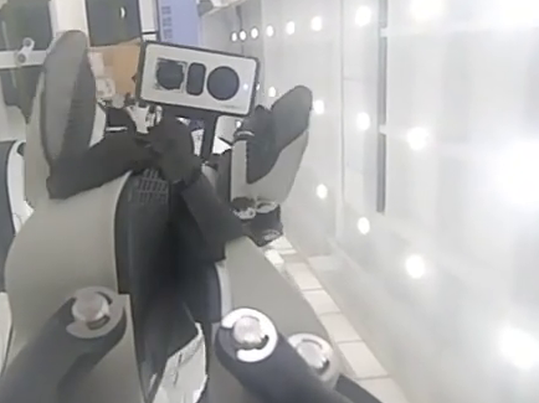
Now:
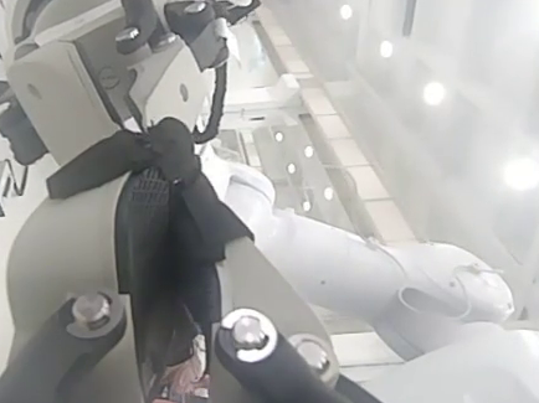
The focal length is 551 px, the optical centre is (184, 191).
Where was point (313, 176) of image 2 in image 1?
hidden
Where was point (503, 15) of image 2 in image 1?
[468, 193]
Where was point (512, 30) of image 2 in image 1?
[479, 206]
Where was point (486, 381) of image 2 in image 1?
out of view
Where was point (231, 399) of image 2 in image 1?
on the gripper
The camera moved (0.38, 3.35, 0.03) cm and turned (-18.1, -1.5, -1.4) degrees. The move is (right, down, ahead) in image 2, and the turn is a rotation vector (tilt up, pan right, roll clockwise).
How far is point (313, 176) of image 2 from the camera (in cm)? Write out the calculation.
Match in image 1: hidden, so can't triangulate
Estimated depth ≈ 684.1 cm
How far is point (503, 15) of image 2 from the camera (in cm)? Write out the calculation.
Match in image 1: (468, 193)
Lens distortion: small
Without the rotation = (468, 193) rotated by (18.1, 1.5, 1.4) degrees = (503, 20)
Parallax in y = 20 − 15 = 5 px, too small to triangulate
Estimated depth ≈ 529.9 cm
